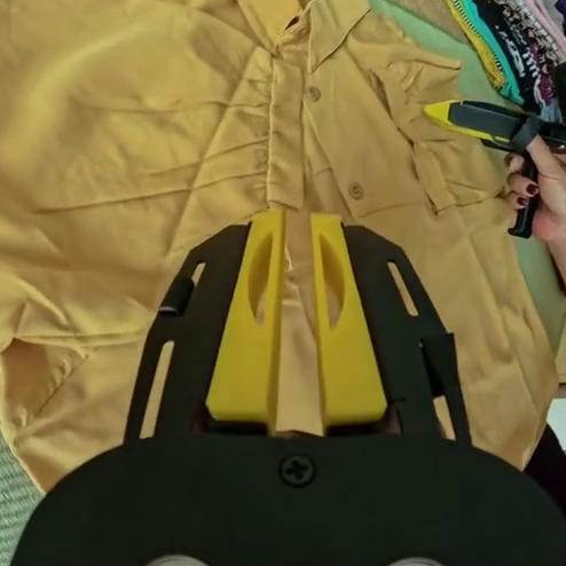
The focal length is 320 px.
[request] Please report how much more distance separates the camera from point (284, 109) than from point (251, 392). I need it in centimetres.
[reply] Point (284, 109) is farther by 15.1 centimeters.
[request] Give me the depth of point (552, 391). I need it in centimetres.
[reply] Roughly 39.4 centimeters from the viewpoint.
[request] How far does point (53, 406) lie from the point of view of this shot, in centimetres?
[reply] It's roughly 12.9 centimeters from the lens.
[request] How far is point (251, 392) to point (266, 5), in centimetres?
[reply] Close to 29.5 centimeters.
